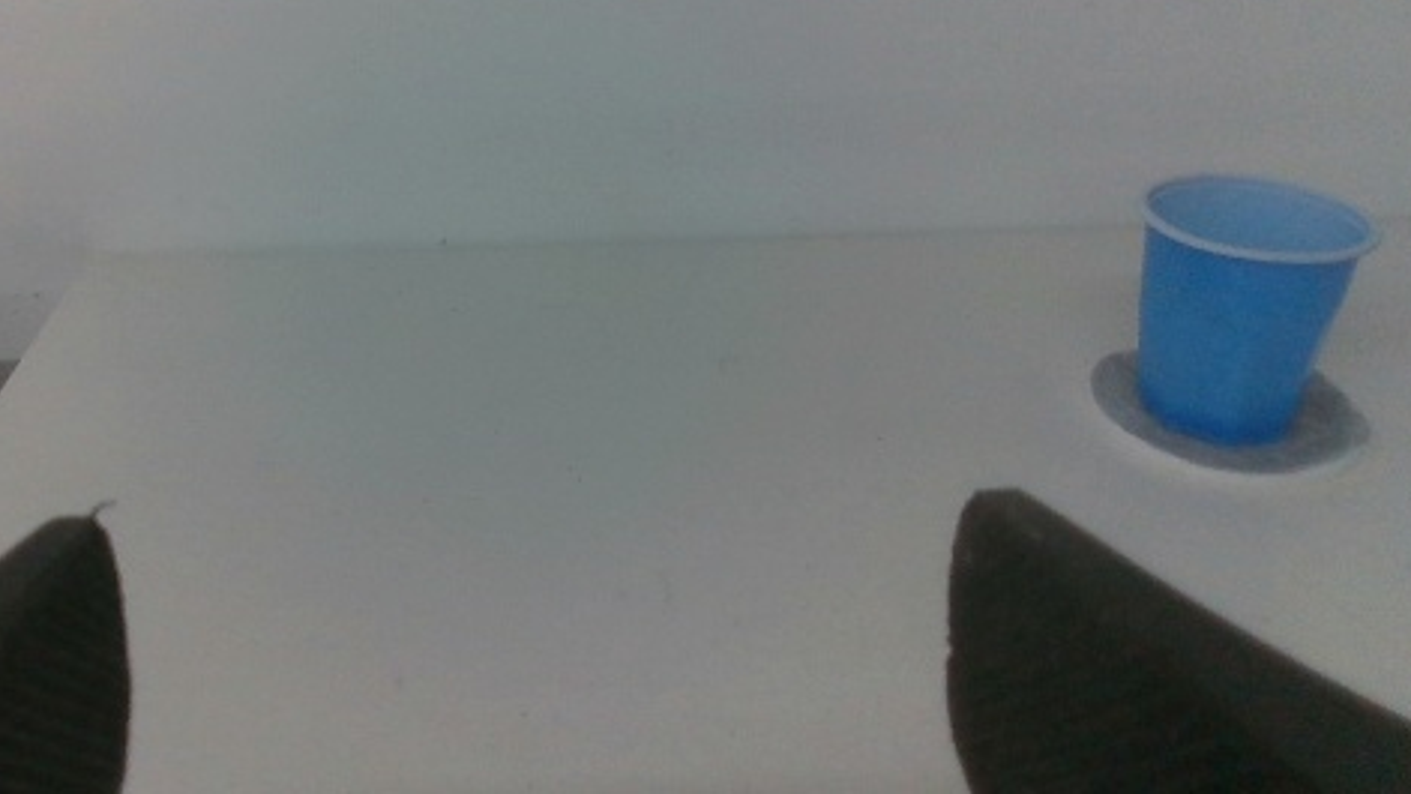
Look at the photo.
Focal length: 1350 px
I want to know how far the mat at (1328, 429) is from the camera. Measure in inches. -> 18.6 inches.
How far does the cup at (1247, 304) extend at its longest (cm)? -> 9.6 centimetres.
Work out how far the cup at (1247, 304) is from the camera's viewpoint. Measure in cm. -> 44.2 centimetres.
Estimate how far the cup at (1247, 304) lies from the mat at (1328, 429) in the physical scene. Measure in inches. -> 2.8 inches.
